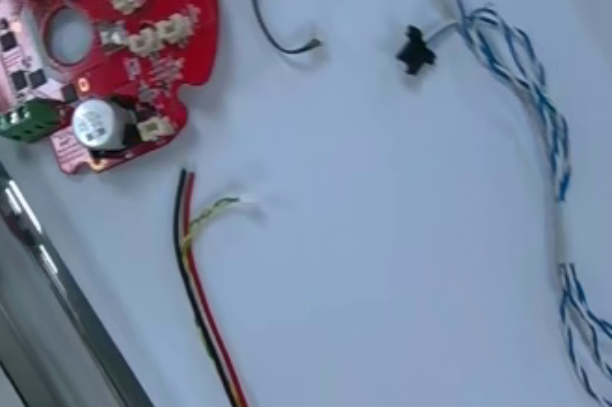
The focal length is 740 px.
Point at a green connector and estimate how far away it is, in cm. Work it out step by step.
Pixel: (32, 118)
Endpoints: (0, 136), (63, 105)
Span in the image = sqrt((63 - 0)**2 + (136 - 105)**2) = 70 px
Physical span ~ 2.4 cm
Distance from the camera = focal length * physical span / span in the image = 740 * 2.4 / 70 = 25.4 cm
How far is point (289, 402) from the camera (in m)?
0.250
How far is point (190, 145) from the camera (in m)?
0.247
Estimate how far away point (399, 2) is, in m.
0.232
